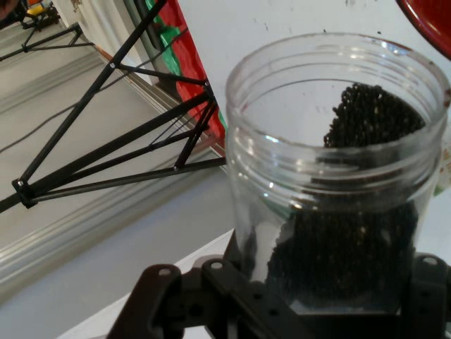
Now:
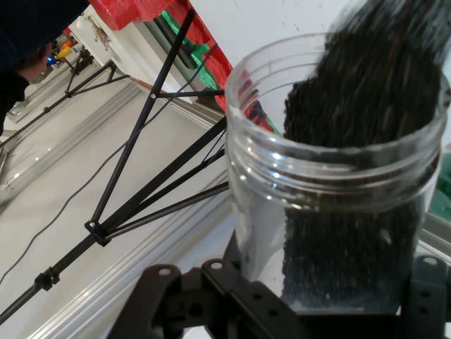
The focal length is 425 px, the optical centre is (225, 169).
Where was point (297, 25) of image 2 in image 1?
[267, 24]
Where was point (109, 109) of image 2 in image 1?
[65, 74]
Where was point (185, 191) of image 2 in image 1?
[129, 168]
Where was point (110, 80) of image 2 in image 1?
[73, 45]
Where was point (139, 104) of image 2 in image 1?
[96, 73]
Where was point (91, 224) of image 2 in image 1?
[20, 183]
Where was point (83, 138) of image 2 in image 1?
[31, 97]
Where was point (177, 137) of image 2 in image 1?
[130, 116]
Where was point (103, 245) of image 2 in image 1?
[28, 207]
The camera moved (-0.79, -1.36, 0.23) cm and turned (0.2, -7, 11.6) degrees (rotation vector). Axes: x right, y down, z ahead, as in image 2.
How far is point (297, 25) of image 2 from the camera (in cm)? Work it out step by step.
Same point in image 1: (267, 24)
Lens distortion: small
Corrected for the turn = (267, 24) rotated by (-0.2, 7, -11.6) degrees = (289, 13)
Disparity in y = 13 − 25 = -12 px
Pixels from centre = 13 − 169 = -156 px
Depth = (focal length × move down − pixels from centre × move ahead) ÷ disparity = (425 × (-1.36) − (-156) × 0.23) ÷ (-12) = (-578 − (-35.88)) ÷ (-12) = -542.12 ÷ (-12) = 45.2 cm
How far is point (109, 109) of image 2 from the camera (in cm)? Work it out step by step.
Same point in image 1: (65, 74)
Lens distortion: small
Corrected for the turn = (65, 74) rotated by (-0.2, 7, -11.6) degrees = (107, 107)
Disparity in x = 107 − 109 = -2 px, too small to triangulate
Estimated depth ≈ 258.6 cm
